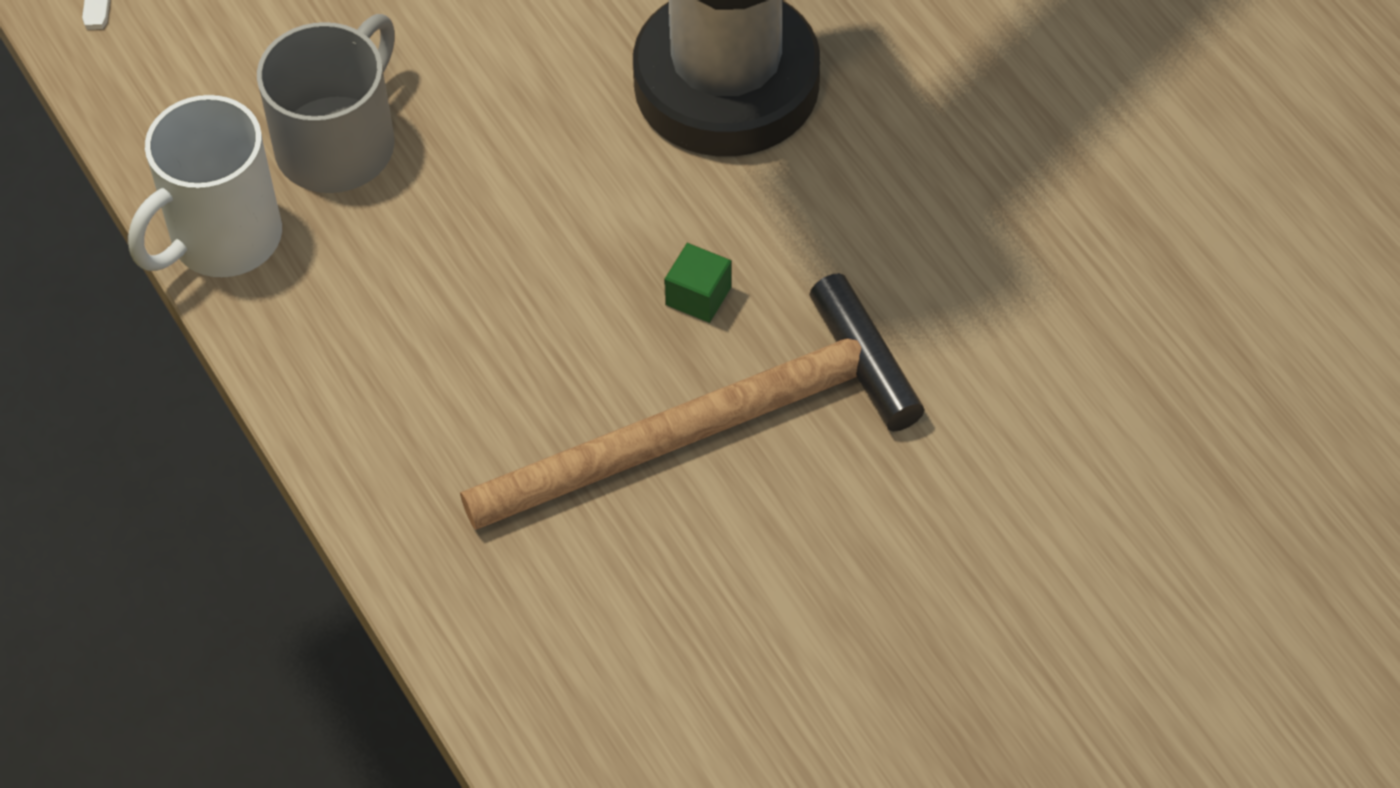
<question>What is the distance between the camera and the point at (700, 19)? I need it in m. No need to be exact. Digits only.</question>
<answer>1.9</answer>
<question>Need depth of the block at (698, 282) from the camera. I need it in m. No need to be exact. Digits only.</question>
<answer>1.9</answer>
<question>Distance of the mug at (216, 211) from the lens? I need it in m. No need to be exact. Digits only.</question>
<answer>1.9</answer>
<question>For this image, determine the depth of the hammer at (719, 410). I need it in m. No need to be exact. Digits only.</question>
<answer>1.8</answer>
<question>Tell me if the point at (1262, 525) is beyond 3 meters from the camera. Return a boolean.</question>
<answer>False</answer>
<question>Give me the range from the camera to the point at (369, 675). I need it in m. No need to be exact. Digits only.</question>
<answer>2.7</answer>
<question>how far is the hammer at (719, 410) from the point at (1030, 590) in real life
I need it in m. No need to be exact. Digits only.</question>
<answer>0.2</answer>
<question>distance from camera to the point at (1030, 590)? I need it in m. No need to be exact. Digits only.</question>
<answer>1.8</answer>
